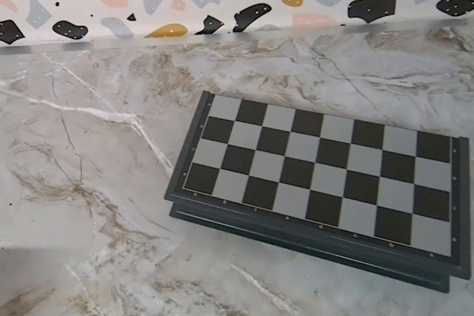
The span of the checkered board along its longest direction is 0.242 meters.
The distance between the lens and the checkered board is 0.341 meters.
